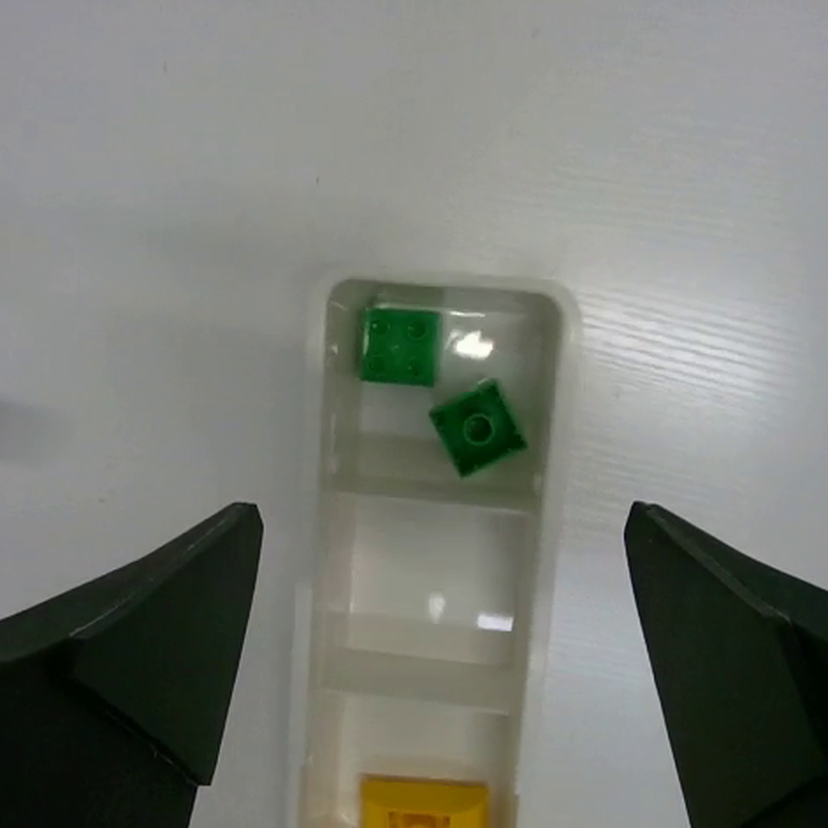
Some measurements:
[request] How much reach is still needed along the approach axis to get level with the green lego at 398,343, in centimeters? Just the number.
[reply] 12.5
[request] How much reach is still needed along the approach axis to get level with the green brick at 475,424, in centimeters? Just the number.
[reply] 10.2
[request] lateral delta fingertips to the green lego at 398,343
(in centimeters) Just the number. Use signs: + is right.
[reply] -1.9
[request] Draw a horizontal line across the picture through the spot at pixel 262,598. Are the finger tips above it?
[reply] yes
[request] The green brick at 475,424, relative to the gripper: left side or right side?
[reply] right
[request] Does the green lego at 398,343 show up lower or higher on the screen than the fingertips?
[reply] higher
